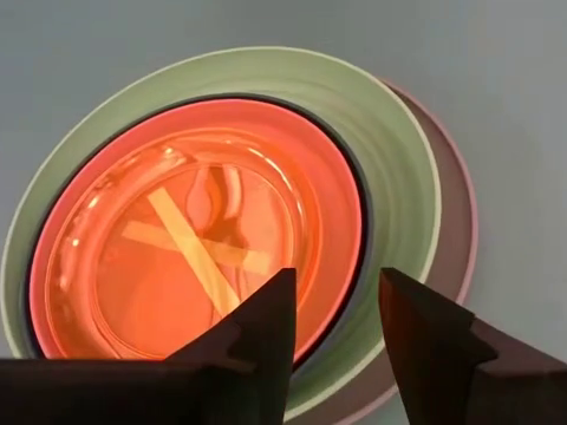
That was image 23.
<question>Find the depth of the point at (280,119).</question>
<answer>239 mm.</answer>
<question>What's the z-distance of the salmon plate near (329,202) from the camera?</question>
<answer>206 mm.</answer>
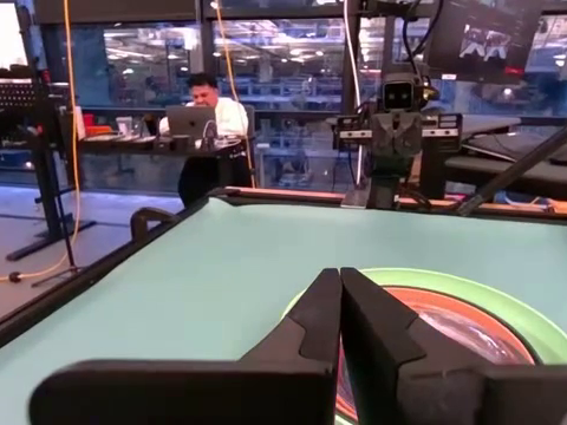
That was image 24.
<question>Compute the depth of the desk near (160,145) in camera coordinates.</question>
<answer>2200 mm.</answer>
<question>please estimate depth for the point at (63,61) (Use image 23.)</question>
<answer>389 mm.</answer>
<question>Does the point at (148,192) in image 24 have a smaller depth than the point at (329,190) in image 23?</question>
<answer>No.</answer>
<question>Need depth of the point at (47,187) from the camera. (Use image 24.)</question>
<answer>2607 mm.</answer>
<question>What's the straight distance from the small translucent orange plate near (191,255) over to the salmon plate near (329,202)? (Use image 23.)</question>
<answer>85 mm.</answer>
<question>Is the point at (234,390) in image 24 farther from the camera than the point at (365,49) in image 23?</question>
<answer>No.</answer>
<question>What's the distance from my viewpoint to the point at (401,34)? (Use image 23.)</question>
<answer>311 mm.</answer>
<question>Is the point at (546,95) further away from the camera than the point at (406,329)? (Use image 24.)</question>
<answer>Yes.</answer>
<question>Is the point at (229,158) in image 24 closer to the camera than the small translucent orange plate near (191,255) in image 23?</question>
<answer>No.</answer>
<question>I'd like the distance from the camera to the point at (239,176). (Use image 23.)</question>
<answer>240 mm.</answer>
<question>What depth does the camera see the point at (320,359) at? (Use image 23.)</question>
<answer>164 mm.</answer>
